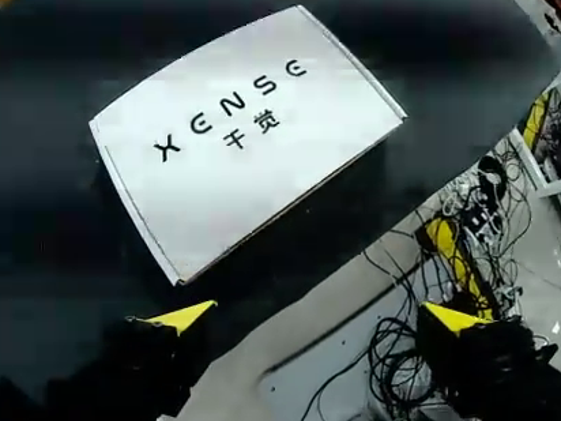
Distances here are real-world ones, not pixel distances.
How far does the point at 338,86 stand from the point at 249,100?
66 mm

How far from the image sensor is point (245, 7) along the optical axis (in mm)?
245

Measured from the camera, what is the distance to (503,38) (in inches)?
11.03

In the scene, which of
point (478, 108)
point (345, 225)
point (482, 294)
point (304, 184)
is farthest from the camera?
point (482, 294)

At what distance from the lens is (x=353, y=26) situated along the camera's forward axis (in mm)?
251

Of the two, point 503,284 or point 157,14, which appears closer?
point 157,14

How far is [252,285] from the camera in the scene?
208mm

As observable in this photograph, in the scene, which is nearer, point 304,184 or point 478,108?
point 304,184

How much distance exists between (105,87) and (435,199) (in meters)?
1.121

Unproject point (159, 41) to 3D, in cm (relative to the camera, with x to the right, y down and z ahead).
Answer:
(-12.6, -16.4, 23.3)

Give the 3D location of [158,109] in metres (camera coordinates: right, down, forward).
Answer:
(-0.089, -0.070, 0.183)

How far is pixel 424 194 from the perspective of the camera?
0.229 meters

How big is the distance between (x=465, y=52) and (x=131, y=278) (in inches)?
16.80

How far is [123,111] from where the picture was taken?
0.182 meters

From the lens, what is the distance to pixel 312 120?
0.622ft

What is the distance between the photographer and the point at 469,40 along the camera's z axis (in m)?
0.267

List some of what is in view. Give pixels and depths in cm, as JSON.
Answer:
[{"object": "box", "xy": [243, 135], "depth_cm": 18.4}]
